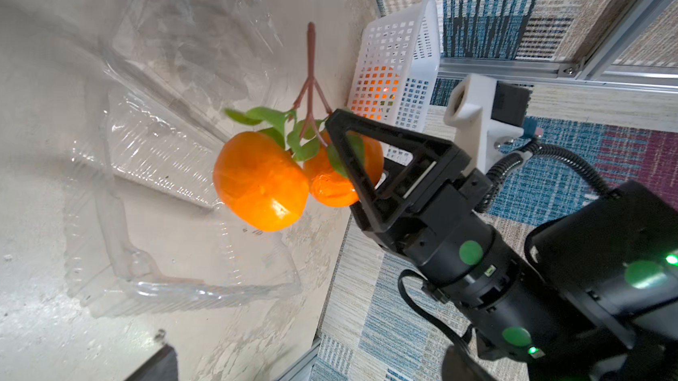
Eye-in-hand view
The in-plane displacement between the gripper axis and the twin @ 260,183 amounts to 3.6 cm to the left and 1.5 cm up.
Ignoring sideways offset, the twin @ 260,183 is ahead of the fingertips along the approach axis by 11.1 cm.
